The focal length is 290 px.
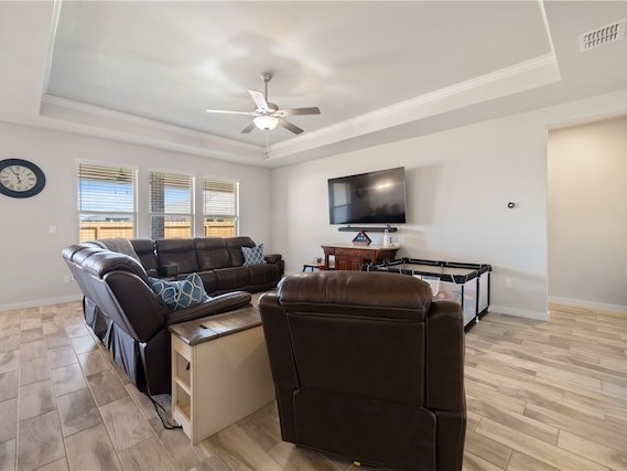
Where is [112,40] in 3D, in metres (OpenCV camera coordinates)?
(-1.85, -1.80, 2.67)

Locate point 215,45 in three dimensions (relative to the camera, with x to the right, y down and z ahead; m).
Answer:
(-0.93, -1.80, 2.74)

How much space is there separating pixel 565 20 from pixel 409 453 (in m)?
3.00

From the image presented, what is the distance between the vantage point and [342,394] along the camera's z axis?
4.24 feet

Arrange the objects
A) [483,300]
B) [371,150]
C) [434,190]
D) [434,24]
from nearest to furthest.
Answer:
[434,24] < [483,300] < [434,190] < [371,150]

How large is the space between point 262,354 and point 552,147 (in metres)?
5.06

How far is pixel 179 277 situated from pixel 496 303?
15.3ft

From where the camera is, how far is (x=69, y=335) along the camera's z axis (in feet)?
10.2

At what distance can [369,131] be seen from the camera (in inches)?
176

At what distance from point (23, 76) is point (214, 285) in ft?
10.3

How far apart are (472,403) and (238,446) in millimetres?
1518

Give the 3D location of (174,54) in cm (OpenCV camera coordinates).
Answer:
(-139, -181, 289)

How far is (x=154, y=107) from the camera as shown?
4.20 meters

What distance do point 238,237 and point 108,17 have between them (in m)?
3.77

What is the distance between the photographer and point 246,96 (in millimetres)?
3824

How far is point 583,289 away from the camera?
13.4 feet

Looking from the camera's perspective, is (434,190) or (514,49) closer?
(514,49)

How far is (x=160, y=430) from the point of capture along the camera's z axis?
1676 millimetres

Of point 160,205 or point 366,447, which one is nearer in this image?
point 366,447

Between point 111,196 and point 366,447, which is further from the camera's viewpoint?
point 111,196

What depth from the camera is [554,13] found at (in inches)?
79.1

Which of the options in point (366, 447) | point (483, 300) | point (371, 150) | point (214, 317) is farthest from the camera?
point (371, 150)

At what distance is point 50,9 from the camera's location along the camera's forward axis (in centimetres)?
200
